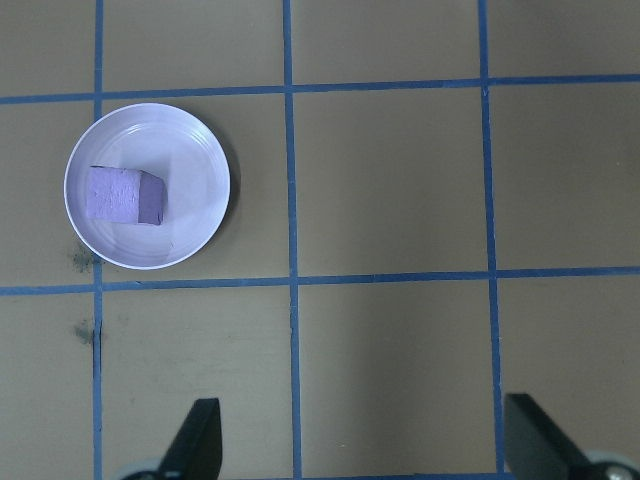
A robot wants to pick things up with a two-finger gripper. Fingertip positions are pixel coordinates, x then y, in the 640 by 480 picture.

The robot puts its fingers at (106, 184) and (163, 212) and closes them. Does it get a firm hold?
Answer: No

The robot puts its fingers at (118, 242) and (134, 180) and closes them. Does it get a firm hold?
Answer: No

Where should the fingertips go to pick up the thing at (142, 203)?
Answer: [[122, 231], [125, 164]]

